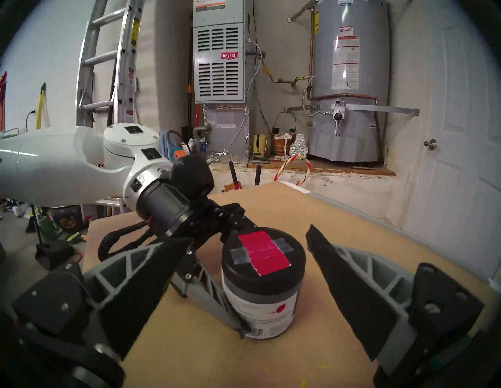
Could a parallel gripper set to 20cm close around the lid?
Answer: yes
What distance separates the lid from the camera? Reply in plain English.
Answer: The camera is 15.2cm from the lid.
